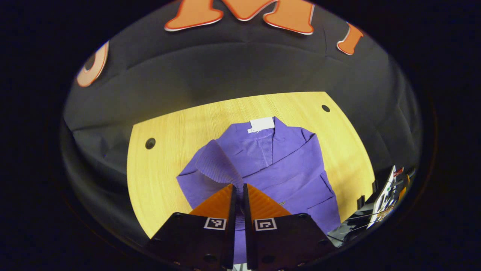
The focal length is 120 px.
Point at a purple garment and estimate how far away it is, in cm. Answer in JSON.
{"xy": [286, 169], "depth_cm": 32.8}
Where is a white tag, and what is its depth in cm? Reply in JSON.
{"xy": [261, 124], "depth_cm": 42.1}
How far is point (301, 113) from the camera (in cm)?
46.6
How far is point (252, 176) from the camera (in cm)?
31.5
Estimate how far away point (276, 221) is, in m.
0.061
